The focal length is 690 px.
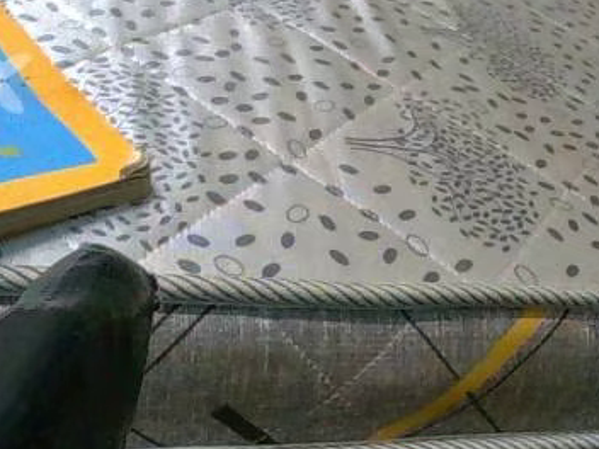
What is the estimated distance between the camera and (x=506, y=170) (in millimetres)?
345

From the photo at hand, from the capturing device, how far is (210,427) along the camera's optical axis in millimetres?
258

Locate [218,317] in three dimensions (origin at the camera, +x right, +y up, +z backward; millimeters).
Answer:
(-28, -33, -245)

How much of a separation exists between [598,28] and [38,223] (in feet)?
1.480

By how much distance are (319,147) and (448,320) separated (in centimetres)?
10.0

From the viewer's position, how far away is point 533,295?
0.940ft

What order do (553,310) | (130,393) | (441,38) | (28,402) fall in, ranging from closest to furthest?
(28,402) → (130,393) → (553,310) → (441,38)

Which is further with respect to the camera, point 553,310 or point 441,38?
point 441,38

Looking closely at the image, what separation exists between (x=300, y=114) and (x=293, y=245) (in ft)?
0.285

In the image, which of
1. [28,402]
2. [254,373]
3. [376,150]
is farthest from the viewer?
[376,150]

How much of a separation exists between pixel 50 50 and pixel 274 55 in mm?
109

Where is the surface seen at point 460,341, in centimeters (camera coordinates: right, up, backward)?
(6.5, -4.7, -27.4)

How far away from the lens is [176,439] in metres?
0.258

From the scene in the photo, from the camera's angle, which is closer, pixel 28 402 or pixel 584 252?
pixel 28 402

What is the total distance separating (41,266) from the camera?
234 millimetres

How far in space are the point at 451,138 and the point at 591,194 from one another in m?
0.078

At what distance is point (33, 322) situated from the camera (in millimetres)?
72

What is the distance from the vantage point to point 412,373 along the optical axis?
26.9 cm

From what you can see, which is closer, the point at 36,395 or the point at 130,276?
the point at 36,395

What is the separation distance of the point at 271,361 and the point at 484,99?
0.217 m

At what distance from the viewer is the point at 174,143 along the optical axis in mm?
296

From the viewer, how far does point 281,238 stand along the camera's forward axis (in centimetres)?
27.1

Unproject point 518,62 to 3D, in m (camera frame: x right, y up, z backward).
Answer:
(0.138, 0.102, -0.439)
